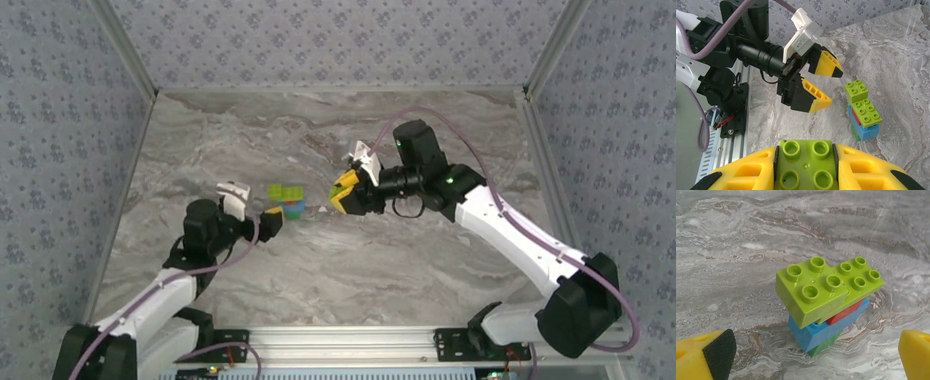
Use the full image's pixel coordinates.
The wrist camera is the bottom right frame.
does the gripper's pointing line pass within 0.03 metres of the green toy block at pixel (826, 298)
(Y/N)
Y
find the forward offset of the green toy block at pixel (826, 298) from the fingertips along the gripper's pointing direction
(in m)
0.018 metres
